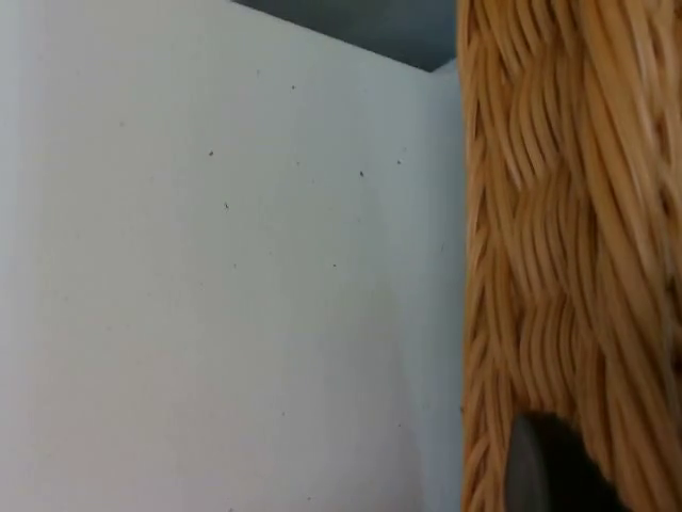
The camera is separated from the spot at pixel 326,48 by 28.5 cm.
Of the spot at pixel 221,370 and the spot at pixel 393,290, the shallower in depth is the spot at pixel 221,370.
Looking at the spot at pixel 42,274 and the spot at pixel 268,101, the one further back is the spot at pixel 268,101.
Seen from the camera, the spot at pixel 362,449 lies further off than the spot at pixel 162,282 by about 3.9 cm.
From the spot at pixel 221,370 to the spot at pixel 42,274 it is 5.9 cm.
